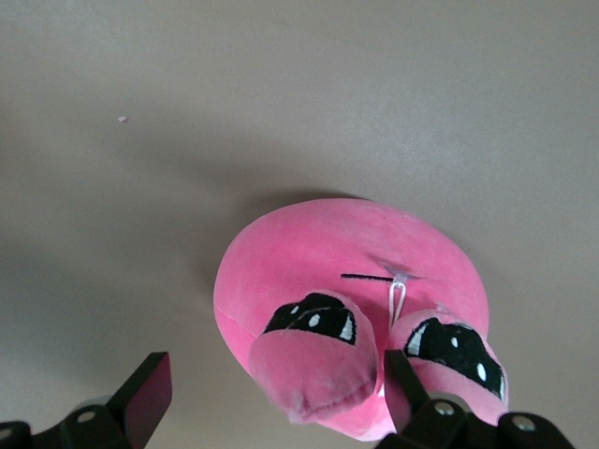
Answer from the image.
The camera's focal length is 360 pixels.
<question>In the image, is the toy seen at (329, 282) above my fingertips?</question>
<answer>Yes.</answer>
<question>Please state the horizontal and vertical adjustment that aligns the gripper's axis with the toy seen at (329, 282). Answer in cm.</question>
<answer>Go 2.5 centimetres right and 2.8 centimetres up.</answer>
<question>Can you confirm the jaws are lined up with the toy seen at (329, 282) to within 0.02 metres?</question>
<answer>no</answer>
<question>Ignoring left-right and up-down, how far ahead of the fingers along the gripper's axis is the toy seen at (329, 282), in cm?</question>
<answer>About 2.4 centimetres, forward only.</answer>
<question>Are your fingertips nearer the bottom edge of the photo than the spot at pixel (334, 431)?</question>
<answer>No.</answer>
